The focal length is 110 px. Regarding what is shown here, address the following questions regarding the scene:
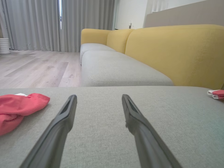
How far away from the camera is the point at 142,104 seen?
0.34 meters

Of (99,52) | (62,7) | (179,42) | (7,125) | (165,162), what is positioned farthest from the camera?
(62,7)

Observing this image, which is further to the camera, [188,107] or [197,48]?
[197,48]

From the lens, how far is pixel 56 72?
1631mm

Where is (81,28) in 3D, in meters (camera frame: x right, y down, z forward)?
(-0.875, -1.614, 3.302)

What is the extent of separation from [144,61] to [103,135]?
1065 millimetres

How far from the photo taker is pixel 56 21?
3057 millimetres

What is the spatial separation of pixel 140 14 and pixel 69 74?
4.840 ft

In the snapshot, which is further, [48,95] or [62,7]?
[62,7]

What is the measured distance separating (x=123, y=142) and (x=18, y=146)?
0.616ft

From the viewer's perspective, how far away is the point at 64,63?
208.6 centimetres

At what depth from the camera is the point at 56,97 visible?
32.4cm

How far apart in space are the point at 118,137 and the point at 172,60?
0.79m

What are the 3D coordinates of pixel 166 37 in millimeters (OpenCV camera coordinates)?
(411, -345, 914)

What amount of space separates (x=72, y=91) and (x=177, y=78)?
0.70 metres

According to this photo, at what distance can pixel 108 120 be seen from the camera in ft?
0.85

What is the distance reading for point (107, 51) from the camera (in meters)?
1.43

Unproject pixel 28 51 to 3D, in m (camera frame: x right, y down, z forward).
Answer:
(-2.347, -0.935, 2.945)

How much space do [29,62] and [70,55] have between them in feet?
3.61

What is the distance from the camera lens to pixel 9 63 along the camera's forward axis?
1.78 m

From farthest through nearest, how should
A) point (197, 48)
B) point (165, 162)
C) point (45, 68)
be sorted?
point (45, 68) → point (197, 48) → point (165, 162)

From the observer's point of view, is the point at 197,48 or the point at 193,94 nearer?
the point at 193,94

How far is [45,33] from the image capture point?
308.1 centimetres
